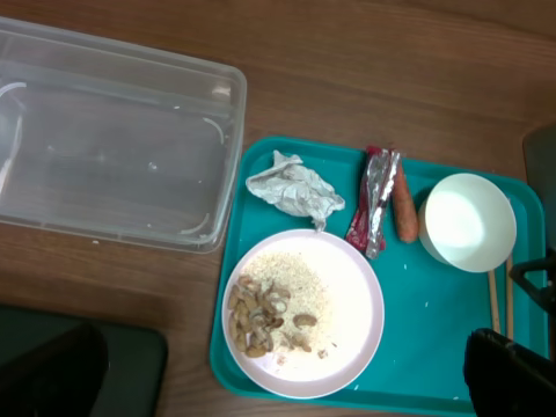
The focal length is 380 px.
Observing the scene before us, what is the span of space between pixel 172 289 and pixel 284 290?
5.05 inches

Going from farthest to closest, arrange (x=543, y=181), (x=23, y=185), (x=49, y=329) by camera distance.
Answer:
(x=543, y=181), (x=23, y=185), (x=49, y=329)

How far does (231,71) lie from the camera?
0.381m

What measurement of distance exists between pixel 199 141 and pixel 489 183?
1.181ft

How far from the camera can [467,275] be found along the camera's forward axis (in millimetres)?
477

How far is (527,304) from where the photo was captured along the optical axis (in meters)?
0.480

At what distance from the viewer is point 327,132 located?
0.498 metres

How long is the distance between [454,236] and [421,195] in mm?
68

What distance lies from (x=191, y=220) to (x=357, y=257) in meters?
0.200

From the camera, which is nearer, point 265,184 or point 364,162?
point 265,184

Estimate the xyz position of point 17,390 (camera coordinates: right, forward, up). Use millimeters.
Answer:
(-45, 66, -32)

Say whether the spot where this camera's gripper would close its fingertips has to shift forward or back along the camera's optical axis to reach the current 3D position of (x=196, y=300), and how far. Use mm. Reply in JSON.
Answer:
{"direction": "forward", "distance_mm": 338}

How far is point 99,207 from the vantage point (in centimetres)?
43.9

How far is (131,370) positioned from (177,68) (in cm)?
32.0

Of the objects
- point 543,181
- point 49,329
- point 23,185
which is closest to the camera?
point 49,329

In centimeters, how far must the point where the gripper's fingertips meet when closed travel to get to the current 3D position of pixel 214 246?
34.3

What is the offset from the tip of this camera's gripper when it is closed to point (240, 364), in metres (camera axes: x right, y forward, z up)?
(-0.042, 0.309, -0.134)

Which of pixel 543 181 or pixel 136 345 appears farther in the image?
pixel 543 181

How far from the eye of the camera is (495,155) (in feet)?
1.715

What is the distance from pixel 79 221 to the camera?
428 mm

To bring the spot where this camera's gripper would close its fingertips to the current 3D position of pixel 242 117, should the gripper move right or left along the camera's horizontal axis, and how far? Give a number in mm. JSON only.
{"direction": "left", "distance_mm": 36}

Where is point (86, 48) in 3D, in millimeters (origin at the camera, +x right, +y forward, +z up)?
(-193, 381, 161)

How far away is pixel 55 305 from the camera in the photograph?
0.414 metres

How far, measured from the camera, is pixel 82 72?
44.6 centimetres

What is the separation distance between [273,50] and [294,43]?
0.105ft

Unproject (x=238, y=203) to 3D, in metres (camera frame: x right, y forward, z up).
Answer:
(-0.047, 0.451, 0.006)

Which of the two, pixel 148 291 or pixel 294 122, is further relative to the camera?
pixel 294 122
